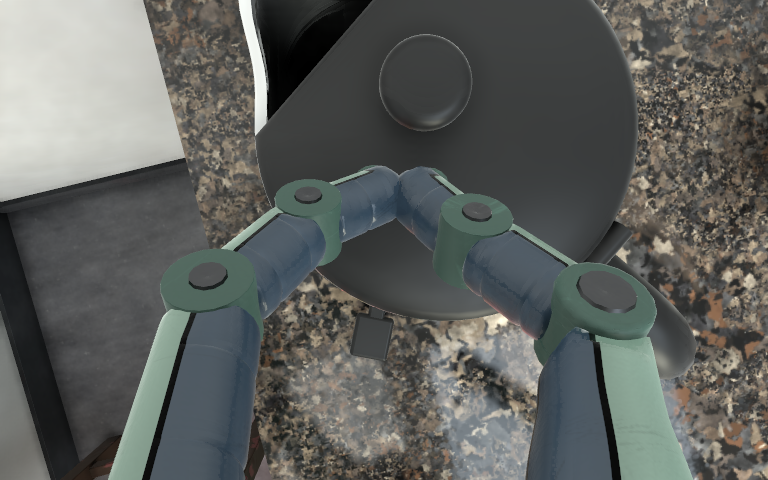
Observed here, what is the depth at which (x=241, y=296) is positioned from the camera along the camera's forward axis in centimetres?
6.0

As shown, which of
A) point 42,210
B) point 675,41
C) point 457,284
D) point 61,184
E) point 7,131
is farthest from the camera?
point 42,210

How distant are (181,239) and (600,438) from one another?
4.367ft

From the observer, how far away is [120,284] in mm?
1263

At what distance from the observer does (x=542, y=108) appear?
5.63 inches

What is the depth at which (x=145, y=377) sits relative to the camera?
2.05 inches

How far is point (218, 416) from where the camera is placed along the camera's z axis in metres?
0.049

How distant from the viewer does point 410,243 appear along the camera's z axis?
0.475 feet

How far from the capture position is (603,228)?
0.151 meters

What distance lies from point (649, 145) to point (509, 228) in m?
0.354

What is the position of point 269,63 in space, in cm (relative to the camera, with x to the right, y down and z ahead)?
(-3.8, -5.9, 16.2)

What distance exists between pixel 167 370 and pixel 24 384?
1437mm

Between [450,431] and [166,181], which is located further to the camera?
[166,181]

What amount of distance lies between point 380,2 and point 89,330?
138.9cm

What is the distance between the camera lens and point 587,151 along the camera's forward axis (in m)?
0.146

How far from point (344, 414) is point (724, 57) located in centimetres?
39.4

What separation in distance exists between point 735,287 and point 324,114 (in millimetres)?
380

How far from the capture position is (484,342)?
37.4 cm

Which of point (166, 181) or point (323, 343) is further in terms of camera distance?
point (166, 181)

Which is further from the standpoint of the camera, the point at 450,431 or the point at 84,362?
the point at 84,362

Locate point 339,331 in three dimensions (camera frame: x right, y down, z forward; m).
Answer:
(-0.034, 0.069, 0.370)

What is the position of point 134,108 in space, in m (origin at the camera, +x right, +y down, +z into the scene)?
(-0.364, -0.192, 0.716)

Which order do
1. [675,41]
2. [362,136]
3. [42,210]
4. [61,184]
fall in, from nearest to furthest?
1. [362,136]
2. [675,41]
3. [61,184]
4. [42,210]
